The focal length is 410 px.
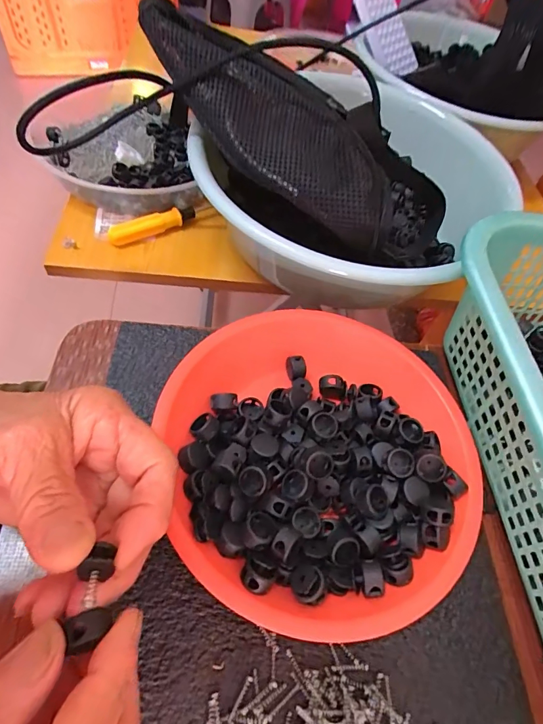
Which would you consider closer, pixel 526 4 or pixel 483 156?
pixel 526 4

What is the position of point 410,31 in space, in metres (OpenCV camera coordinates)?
(0.224, -0.535, 0.660)

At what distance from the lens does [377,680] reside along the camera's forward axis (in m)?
0.207

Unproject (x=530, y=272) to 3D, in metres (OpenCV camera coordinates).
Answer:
(0.205, -0.071, 0.325)

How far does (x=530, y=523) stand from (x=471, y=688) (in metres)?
0.092

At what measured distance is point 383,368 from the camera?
287mm

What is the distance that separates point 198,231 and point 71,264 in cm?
13.2

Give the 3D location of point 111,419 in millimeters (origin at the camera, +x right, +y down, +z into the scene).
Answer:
(-71, 25, 180)

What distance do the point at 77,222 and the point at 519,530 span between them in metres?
0.458

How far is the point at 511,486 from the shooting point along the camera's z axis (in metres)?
0.251

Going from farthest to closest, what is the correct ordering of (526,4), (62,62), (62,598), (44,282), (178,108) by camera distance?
(44,282) → (62,62) → (178,108) → (526,4) → (62,598)

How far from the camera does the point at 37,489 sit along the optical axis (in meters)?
0.157

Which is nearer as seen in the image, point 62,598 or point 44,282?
point 62,598

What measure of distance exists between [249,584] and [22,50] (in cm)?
176.3

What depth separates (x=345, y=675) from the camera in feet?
0.679

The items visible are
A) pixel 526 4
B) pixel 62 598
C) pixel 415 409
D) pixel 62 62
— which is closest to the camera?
pixel 62 598

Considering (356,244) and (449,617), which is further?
(356,244)

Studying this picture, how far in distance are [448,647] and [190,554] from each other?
15.1 cm

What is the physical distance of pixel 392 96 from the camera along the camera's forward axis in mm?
476

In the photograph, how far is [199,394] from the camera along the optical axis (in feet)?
0.890

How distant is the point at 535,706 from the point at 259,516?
0.178 meters

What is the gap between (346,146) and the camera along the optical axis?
1.060 ft

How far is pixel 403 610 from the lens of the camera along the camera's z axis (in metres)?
0.207
